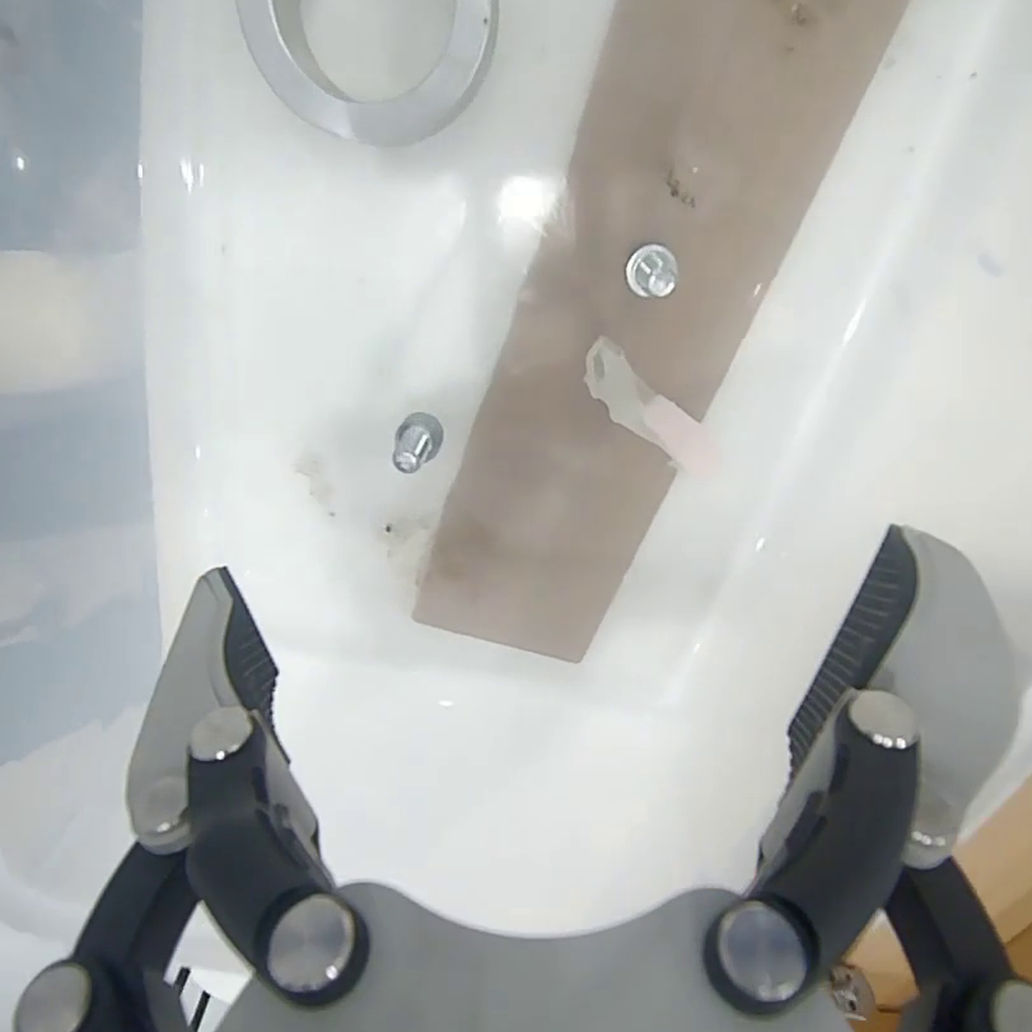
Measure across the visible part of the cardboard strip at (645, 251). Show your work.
Actual size ≈ 5.7 cm
Opposite edges: (555, 211), (759, 303)
Size in the image = √((759 - 555)² + (303 - 211)²) = 224 px
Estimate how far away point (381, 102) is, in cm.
12.2
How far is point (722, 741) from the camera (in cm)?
25.0
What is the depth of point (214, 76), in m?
0.13
